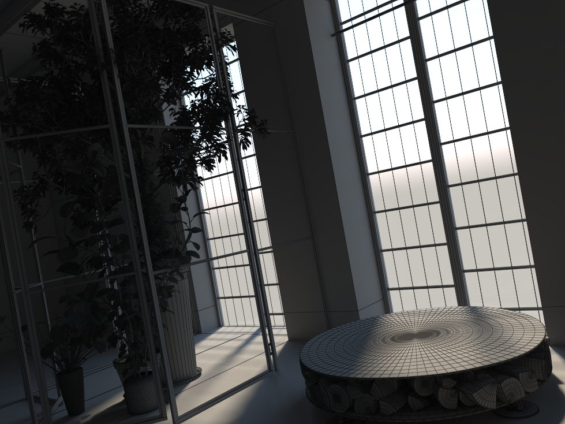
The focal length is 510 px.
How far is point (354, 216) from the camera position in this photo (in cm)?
536

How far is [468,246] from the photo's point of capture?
496cm

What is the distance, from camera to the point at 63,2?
606 centimetres

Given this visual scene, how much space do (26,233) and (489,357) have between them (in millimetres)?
8207

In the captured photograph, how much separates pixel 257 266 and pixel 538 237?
7.75 feet

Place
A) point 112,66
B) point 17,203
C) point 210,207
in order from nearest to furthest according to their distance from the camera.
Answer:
point 112,66, point 210,207, point 17,203

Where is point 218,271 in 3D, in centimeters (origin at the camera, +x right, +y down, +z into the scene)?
(-91, 84, 724)

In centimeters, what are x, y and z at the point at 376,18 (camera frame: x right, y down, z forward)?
(98, -201, 533)

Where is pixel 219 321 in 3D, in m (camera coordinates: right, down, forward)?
(-0.90, 1.56, 7.29)

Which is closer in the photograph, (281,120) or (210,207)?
(281,120)

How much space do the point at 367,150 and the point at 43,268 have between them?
642 cm

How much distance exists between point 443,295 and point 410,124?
1.77m

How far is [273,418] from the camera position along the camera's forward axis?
358 centimetres

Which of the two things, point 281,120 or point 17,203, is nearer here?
point 281,120

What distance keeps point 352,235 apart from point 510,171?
63.5 inches

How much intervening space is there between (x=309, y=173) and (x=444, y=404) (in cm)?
297

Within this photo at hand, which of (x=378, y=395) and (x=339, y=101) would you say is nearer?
(x=378, y=395)

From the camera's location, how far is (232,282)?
708 centimetres

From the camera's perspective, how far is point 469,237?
16.2 ft

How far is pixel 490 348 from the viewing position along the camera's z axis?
3.11 metres

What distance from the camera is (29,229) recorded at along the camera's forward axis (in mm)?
4225

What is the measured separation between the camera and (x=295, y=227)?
18.2ft

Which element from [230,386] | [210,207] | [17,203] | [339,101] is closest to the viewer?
[230,386]
